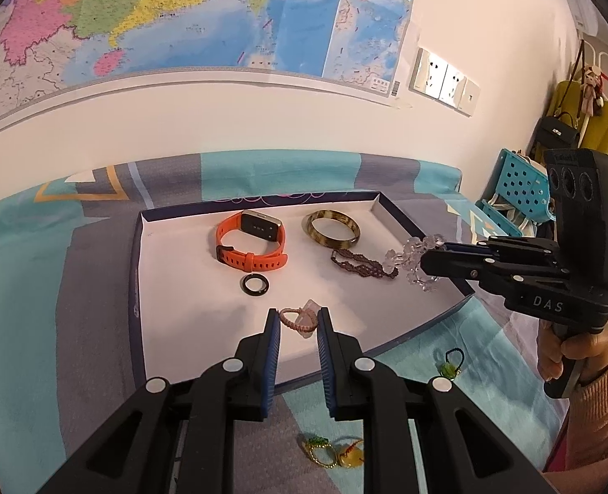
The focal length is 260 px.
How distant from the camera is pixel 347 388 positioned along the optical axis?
7.0cm

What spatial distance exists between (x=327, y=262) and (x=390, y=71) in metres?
0.331

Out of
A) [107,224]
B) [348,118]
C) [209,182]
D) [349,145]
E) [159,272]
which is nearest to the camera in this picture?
[159,272]

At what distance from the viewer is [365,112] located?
0.364 meters

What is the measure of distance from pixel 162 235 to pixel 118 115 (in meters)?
0.162

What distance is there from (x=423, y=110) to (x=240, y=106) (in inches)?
13.67

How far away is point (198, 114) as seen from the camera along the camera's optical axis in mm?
262

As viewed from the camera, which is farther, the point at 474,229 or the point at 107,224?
the point at 474,229

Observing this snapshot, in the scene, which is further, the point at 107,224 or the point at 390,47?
the point at 390,47

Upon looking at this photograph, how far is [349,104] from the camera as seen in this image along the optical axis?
0.343 m

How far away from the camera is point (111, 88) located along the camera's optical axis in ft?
0.601

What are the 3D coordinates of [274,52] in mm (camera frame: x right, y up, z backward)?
(-34, 241, -248)

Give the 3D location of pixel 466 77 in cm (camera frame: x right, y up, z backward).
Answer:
(35.9, 37.1, -38.1)

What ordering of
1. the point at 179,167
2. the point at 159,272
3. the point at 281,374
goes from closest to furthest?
the point at 281,374, the point at 159,272, the point at 179,167

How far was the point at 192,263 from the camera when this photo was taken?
214 millimetres

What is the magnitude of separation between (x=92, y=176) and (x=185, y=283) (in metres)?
0.195

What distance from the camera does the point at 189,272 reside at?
20.5 centimetres

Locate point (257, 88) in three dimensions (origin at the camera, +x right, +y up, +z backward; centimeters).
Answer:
(-5.6, 20.0, -27.4)

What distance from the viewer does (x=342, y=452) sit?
0.123 metres

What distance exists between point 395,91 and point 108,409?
53.2 cm

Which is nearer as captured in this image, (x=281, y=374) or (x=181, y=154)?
(x=281, y=374)

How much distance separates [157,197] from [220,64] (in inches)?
7.21

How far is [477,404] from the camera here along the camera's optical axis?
6.11 inches
